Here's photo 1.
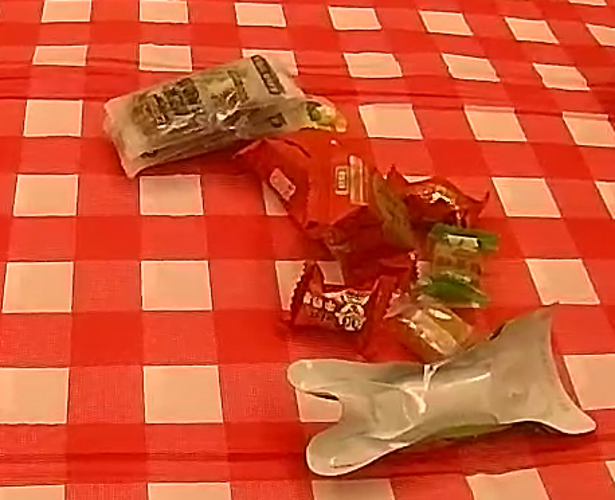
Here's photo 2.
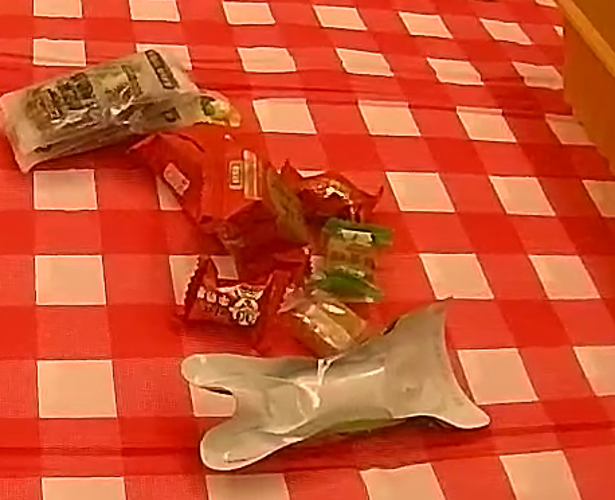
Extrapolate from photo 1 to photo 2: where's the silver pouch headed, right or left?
Left
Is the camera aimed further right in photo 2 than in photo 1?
Yes
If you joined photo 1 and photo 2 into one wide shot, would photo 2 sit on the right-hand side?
Yes
